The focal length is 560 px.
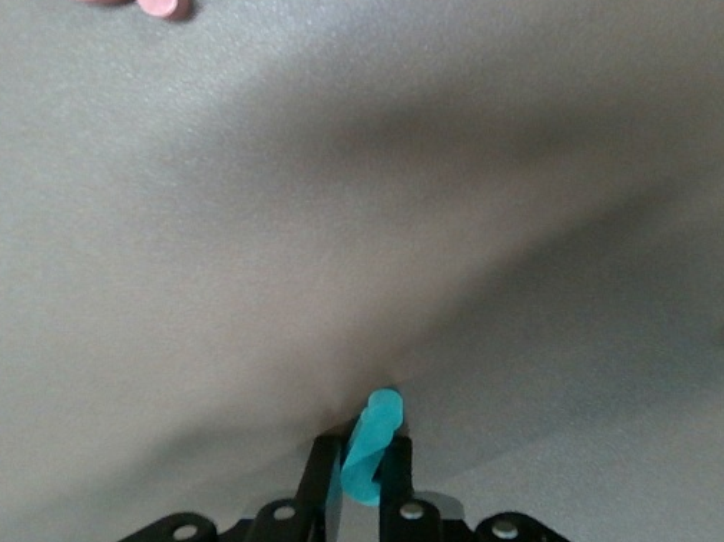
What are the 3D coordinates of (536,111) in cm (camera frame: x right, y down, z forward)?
(4.1, -3.8, 12.7)

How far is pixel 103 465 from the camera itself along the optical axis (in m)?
0.162

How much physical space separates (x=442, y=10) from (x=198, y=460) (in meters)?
0.135

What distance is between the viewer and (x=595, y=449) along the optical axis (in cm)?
15.6

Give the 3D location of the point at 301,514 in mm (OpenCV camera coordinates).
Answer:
(-13, 52, 119)

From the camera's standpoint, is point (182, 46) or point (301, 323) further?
point (301, 323)

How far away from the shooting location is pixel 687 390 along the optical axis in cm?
14.9

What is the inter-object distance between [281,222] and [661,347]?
106 mm

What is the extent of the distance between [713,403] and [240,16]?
159 mm

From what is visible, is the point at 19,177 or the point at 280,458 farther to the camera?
the point at 280,458

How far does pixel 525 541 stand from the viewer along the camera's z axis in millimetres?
105

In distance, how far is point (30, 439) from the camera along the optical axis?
16.0 centimetres

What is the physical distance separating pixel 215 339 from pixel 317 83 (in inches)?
2.76

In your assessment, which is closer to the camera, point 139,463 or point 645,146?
point 645,146

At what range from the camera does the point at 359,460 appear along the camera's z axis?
0.152 m

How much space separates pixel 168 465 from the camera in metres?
0.162

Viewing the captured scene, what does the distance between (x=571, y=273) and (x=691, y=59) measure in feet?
0.187

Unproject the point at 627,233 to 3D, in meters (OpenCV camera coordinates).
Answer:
(0.067, -0.010, 0.136)

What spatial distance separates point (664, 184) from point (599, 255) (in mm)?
23

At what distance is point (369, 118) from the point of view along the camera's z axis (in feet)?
0.424

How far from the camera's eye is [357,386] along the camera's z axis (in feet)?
0.498
